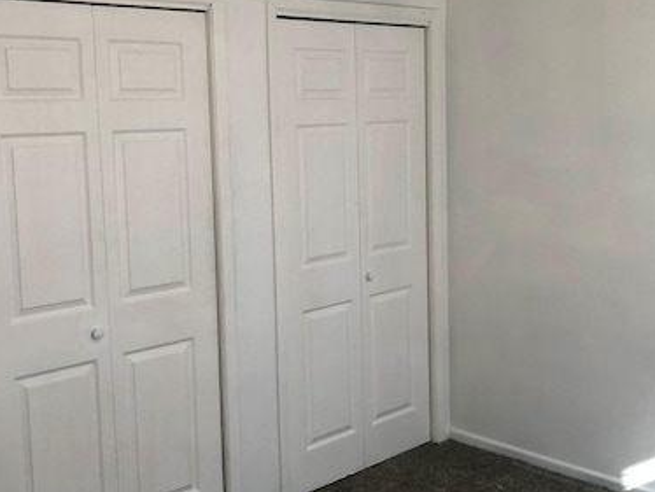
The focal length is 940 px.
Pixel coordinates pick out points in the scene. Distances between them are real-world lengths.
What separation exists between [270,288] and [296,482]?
809mm

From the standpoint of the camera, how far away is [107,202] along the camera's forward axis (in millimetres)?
3146

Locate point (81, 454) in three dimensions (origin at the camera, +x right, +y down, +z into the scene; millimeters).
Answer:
(-809, 687, 3174)

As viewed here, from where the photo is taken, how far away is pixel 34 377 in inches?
120

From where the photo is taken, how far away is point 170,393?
339 centimetres

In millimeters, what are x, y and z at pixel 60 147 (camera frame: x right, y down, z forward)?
(-840, -310, 3019)

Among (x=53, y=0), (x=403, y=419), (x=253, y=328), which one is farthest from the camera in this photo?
(x=403, y=419)

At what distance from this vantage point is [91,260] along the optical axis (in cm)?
313

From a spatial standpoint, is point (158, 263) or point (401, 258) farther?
point (401, 258)

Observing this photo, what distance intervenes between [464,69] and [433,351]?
1.28 meters

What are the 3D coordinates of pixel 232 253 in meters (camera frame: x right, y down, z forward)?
(-0.35, 0.02, 3.45)

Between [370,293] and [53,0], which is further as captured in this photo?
[370,293]

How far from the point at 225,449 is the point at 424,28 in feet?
6.41

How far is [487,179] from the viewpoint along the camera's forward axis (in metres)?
4.04

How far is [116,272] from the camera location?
3199 millimetres

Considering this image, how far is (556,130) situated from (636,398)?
3.64 ft

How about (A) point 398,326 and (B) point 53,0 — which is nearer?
(B) point 53,0

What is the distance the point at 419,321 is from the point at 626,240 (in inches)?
41.5

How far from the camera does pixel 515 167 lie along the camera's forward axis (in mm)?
3919

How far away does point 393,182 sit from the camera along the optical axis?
4033mm

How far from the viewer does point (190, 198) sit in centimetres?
335

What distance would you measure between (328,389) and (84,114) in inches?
60.4

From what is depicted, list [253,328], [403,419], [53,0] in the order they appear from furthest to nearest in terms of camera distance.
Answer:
[403,419]
[253,328]
[53,0]
